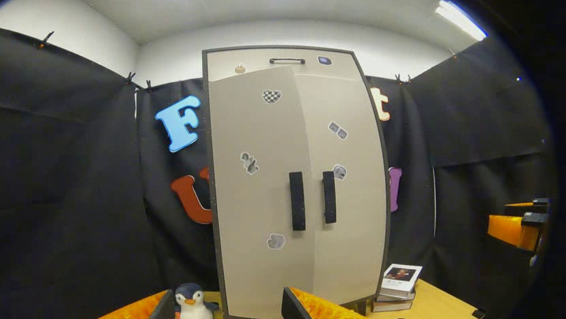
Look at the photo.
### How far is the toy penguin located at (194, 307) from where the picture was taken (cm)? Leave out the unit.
54.1

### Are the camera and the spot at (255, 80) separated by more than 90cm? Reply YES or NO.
NO

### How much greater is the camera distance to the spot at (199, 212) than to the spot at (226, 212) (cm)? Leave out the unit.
53.0

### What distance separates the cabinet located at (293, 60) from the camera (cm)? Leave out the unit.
66.2

